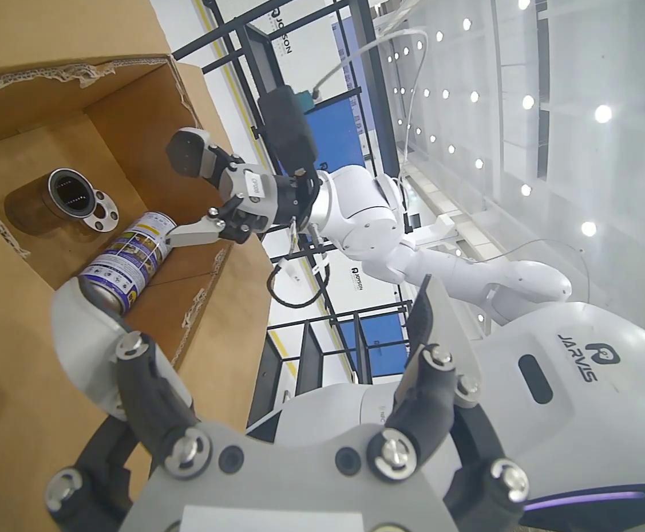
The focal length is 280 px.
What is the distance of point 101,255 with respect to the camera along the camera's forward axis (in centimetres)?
29.0

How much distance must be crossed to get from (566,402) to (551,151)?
5.156m

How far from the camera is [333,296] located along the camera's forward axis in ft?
12.912

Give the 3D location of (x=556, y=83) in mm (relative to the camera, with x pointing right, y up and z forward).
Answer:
(3091, 2390, 3649)

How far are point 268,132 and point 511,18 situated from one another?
17.995ft

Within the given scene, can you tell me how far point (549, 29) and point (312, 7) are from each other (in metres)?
3.243

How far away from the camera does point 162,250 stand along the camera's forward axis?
0.357 metres

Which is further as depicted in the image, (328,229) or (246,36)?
(246,36)

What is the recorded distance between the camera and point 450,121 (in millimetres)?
5417

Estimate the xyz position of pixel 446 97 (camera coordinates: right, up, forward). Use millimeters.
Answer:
(2317, 3148, 5262)

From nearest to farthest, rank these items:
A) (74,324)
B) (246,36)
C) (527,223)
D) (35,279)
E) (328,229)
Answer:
(74,324) < (35,279) < (328,229) < (246,36) < (527,223)

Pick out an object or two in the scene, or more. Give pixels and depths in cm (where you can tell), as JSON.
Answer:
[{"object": "can", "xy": [130, 258], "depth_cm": 30.2}, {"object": "box", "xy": [130, 102], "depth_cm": 33.3}, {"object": "black cylinder", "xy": [50, 201], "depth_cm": 21.6}, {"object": "round metal flange", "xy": [99, 211]}]

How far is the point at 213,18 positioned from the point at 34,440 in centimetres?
342.1

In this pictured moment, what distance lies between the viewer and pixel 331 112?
109.78 inches

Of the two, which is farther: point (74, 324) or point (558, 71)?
point (558, 71)

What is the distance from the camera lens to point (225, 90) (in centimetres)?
259.0

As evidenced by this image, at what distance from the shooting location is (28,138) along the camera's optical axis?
0.252 metres

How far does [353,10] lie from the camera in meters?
0.773
